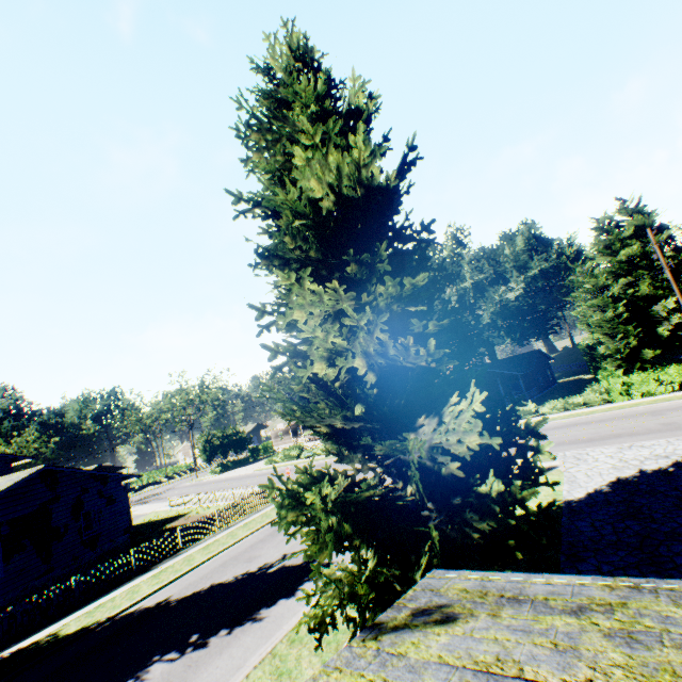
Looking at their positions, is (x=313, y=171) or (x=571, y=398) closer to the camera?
(x=313, y=171)

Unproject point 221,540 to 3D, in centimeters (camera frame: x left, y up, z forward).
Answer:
(670, -1117, 1906)

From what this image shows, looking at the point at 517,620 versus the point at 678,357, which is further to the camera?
the point at 678,357

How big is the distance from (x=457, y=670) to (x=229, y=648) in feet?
34.3

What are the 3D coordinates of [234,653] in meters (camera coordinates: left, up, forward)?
(2.85, -8.40, 9.16)

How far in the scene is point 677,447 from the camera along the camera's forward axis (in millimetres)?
14820

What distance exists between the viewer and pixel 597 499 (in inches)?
482

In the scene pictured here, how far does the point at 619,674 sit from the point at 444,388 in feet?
19.4

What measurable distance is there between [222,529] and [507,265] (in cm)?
5641

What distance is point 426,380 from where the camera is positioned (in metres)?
8.29

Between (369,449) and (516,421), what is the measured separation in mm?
3844

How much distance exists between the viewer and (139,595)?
47.8 feet

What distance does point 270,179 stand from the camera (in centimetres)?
1011

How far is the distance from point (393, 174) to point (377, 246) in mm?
1813

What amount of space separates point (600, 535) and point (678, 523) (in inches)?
77.8

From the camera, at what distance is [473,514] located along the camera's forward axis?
6.45 meters

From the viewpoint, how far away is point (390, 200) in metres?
8.45

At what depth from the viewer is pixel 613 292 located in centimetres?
3606

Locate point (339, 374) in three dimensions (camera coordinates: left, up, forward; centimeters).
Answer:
(4, -87, 888)

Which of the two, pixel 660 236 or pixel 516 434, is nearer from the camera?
pixel 516 434

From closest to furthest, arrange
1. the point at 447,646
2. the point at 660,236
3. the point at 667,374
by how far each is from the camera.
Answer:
the point at 447,646
the point at 667,374
the point at 660,236

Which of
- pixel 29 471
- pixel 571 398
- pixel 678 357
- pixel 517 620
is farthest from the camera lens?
pixel 678 357

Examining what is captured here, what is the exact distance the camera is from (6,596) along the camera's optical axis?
53.7 ft
